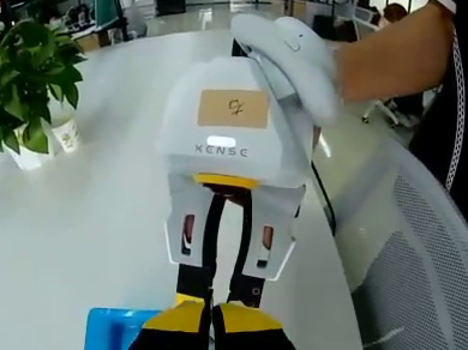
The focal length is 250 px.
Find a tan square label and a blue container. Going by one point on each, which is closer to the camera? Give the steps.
Tan square label: pixel (244, 109), depth ≈ 8.9 cm
Blue container: pixel (113, 329), depth ≈ 27.0 cm
Depths: 8.9 < 27.0
Closer to the camera: tan square label
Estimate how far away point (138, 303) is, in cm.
30.2
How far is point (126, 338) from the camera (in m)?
0.265
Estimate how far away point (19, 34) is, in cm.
33.0
